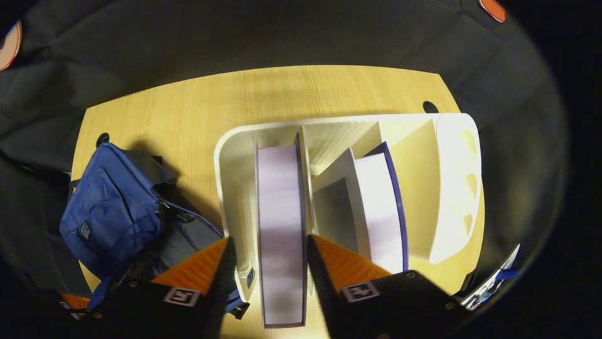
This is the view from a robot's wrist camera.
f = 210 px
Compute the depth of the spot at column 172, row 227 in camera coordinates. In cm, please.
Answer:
27.6 centimetres
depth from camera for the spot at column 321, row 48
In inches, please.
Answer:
12.4 inches
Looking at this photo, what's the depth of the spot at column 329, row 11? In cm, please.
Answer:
20.5 centimetres
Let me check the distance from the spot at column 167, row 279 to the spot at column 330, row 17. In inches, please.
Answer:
14.9 inches
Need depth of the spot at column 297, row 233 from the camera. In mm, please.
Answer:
136 millimetres
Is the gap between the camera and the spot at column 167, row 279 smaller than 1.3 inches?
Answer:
no
